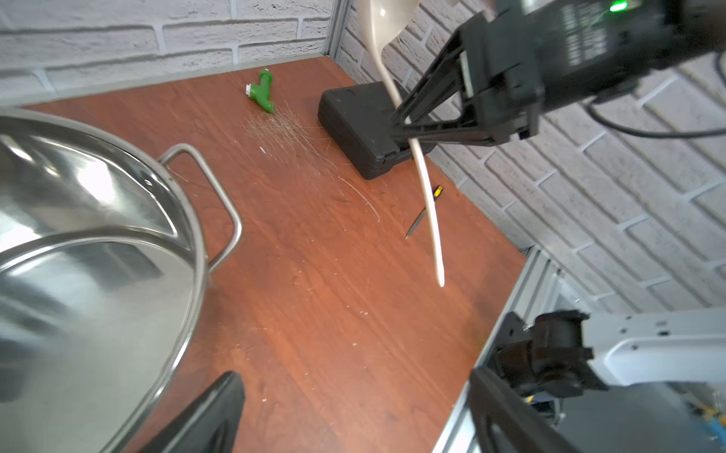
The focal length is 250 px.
**Quick one: is the large shiny steel stockpot at x=76, y=385 leftward of the tool tip? Yes or no?**
Yes

**How deep is the large shiny steel stockpot at x=76, y=385 relative to the fingertips, in the gripper's pointing direction? Answer in centimetres. Digits only.**
9.0

**Am I supposed to move up or down in my camera frame to point at the large shiny steel stockpot at x=76, y=385?**
down

